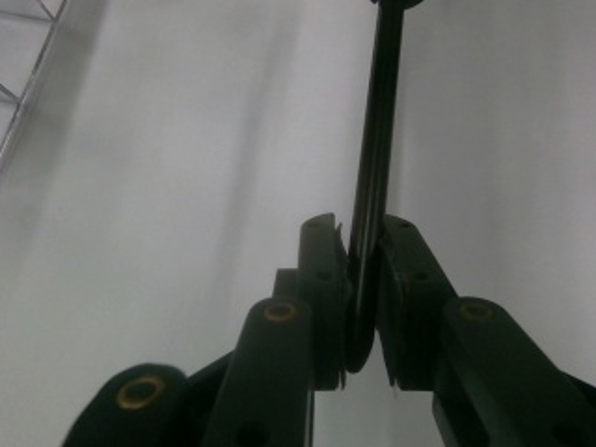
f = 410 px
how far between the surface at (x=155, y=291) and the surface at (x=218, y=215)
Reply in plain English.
distance from the surface at (x=155, y=291) to the surface at (x=218, y=215) is roughly 0.037 m
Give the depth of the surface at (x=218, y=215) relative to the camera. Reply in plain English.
The distance between the lens and the surface at (x=218, y=215) is 0.162 m.
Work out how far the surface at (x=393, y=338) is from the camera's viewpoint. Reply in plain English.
Relative to the camera, the surface at (x=393, y=338) sits at a depth of 0.078 m.
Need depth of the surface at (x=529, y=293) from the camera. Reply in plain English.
The estimated depth of the surface at (x=529, y=293) from the camera is 0.155 m.
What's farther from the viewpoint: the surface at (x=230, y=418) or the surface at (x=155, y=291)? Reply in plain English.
In terms of distance to the camera, between the surface at (x=230, y=418) and the surface at (x=155, y=291) the larger belongs to the surface at (x=155, y=291).
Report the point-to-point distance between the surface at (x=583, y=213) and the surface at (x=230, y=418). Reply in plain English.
Measured in 3D, the distance from the surface at (x=583, y=213) to the surface at (x=230, y=418) is 0.174 m.
